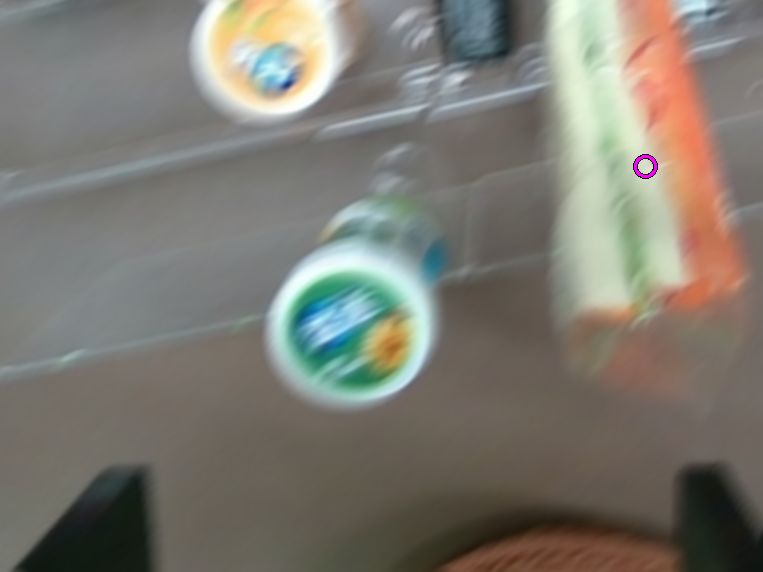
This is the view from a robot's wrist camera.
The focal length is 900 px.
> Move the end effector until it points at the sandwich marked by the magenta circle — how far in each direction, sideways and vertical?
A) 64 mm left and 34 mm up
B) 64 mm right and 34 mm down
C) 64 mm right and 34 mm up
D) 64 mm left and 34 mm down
C)
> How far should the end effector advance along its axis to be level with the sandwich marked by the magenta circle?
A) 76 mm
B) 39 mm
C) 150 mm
C)
